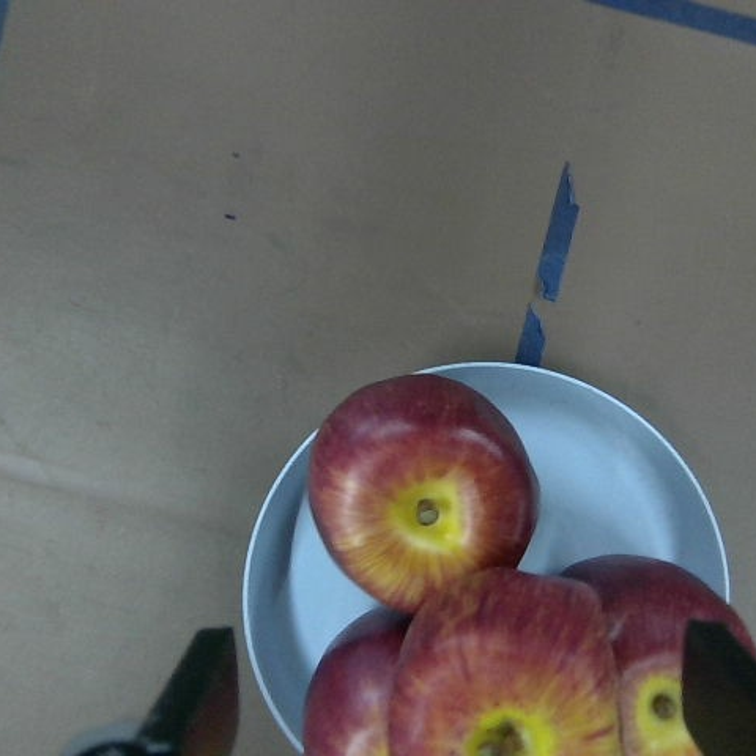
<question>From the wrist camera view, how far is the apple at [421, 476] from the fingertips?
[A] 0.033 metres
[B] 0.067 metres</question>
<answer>[B]</answer>
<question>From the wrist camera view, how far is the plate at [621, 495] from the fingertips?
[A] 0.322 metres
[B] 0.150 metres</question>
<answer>[B]</answer>
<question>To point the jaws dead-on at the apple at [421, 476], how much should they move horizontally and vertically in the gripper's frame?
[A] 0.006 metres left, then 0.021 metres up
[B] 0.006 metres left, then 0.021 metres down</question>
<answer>[A]</answer>
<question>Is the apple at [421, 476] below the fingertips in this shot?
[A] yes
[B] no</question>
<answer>[B]</answer>
